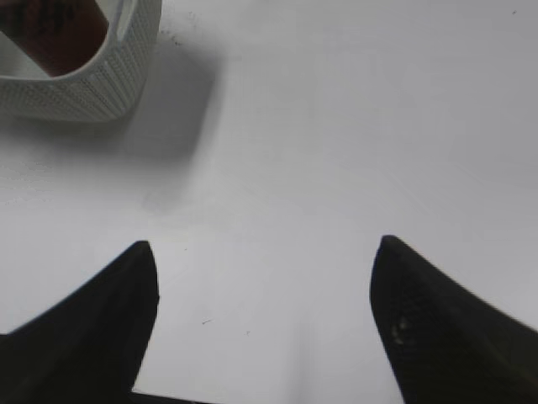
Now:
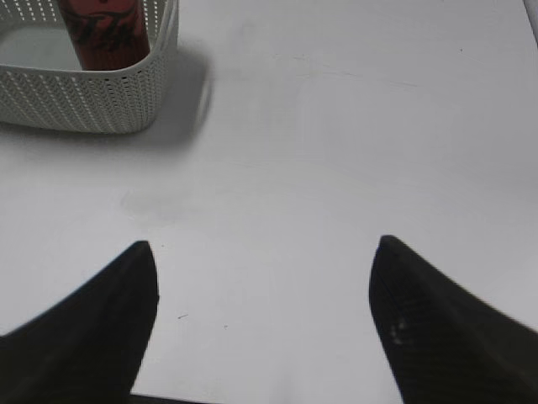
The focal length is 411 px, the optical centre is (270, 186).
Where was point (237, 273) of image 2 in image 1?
[255, 279]
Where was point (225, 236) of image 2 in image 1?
[242, 241]
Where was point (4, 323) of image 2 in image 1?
hidden
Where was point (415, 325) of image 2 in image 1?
on the gripper
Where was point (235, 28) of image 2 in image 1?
[245, 4]
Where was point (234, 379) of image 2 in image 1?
[255, 380]
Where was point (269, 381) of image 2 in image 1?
[287, 383]
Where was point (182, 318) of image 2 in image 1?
[205, 323]
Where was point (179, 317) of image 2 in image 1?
[202, 323]
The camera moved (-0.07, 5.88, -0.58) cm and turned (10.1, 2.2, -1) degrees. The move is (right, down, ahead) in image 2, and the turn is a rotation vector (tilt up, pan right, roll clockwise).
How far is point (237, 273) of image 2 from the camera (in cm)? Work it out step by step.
Match in image 1: (255, 279)
Lens distortion: small
Corrected for the turn = (255, 279) rotated by (-10.1, -2.2, 1) degrees = (235, 359)
Shift in y = 359 - 273 = 86 px
Pixels from centre = 359 - 186 = 173 px
Depth = (focal length × move down - pixels from centre × move ahead) / shift = (411 × 5.88 - 173 × (-0.58)) / 86 = (2416.68 - (-100.34)) / 86 = 2517.02 / 86 = 29.3 cm
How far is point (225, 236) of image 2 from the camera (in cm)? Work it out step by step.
Match in image 1: (242, 241)
Lens distortion: small
Corrected for the turn = (242, 241) rotated by (-10.1, -2.2, 1) degrees = (223, 317)
Shift in y = 317 - 236 = 81 px
Pixels from centre = 317 - 186 = 131 px
Depth = (focal length × move down - pixels from centre × move ahead) / shift = (411 × 5.88 - 131 × (-0.58)) / 81 = (2416.68 - (-75.98)) / 81 = 2492.66 / 81 = 30.8 cm
